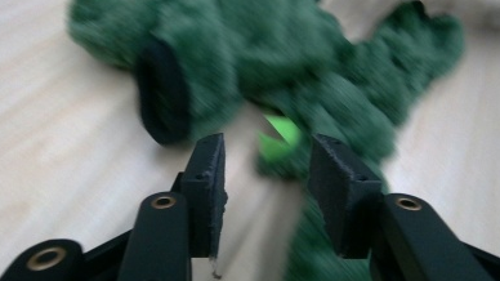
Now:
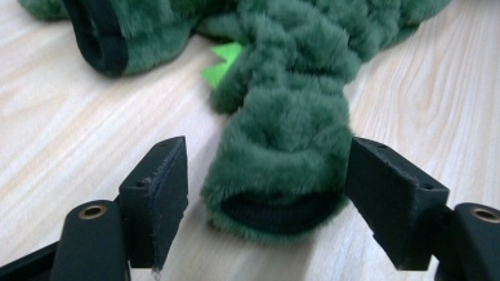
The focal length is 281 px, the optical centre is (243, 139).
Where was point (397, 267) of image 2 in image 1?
on the gripper
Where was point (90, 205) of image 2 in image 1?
on the gripper
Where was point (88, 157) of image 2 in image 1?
[115, 205]
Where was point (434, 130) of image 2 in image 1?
[419, 173]
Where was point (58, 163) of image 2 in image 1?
[90, 210]
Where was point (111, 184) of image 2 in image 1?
hidden
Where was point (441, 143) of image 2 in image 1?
[424, 186]
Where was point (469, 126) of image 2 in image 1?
[451, 169]
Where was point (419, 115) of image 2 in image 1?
[406, 158]
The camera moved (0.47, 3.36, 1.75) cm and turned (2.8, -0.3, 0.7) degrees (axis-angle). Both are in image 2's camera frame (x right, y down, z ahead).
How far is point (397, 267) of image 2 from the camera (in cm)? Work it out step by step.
Match in image 1: it moves with the camera, so can't triangulate
Depth by eye ~ 7.0 cm
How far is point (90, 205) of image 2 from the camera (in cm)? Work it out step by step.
Match in image 1: it moves with the camera, so can't triangulate
Depth by eye ~ 6.5 cm
